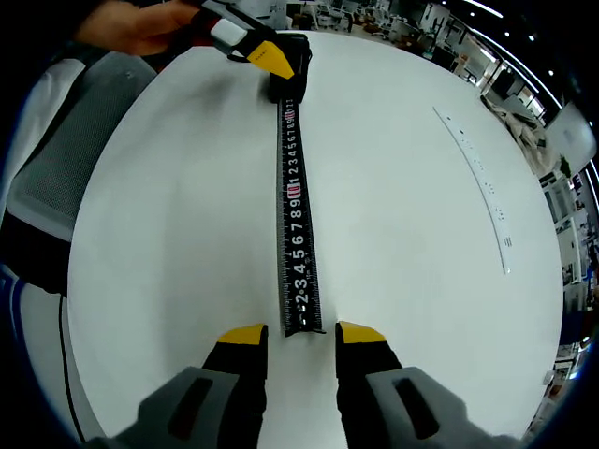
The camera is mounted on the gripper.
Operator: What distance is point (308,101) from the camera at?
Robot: 208 millimeters
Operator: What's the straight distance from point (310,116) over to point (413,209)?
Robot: 148 millimeters
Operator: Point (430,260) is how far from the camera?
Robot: 151 millimeters
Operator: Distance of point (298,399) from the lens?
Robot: 108 millimeters
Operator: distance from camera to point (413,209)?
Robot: 167 millimeters
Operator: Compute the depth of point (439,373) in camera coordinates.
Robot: 115 millimeters
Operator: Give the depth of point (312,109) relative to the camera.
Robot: 202 millimeters
